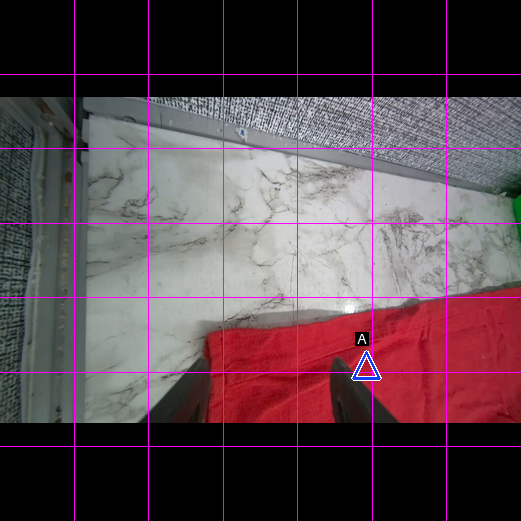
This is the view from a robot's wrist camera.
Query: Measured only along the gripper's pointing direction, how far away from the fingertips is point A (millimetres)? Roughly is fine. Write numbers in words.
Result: Eighty-three millimetres.
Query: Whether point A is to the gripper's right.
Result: Yes.
